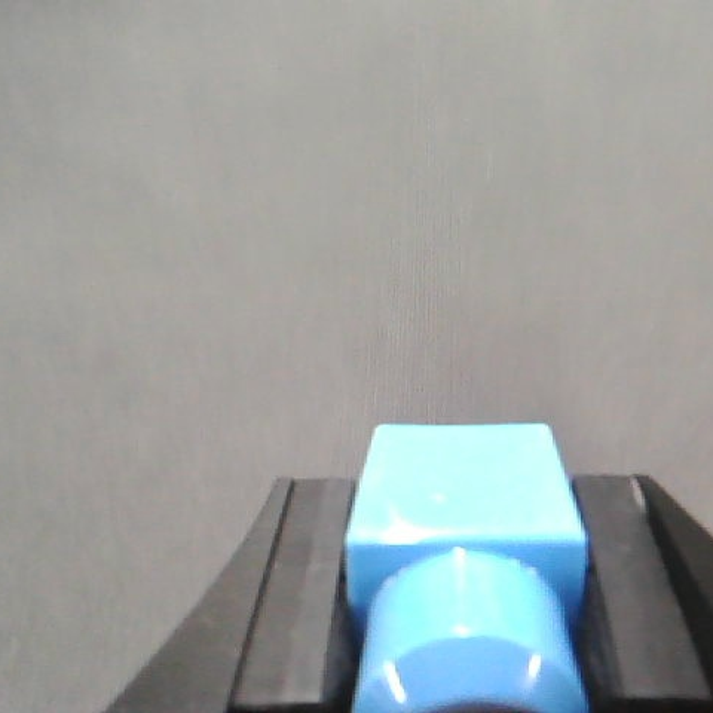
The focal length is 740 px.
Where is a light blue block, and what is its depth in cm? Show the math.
Position in the image: (484, 489)
Opposite edges: (349, 525), (579, 522)
Apparent size = √((579 − 349)² + (525 − 522)²) = 230 px
Actual size ≈ 3.0 cm
Depth = focal length × actual size / apparent size = 740 × 3.0 / 230 = 9.7 cm
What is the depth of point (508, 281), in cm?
40.0
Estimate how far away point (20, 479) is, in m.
0.337
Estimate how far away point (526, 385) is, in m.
0.355
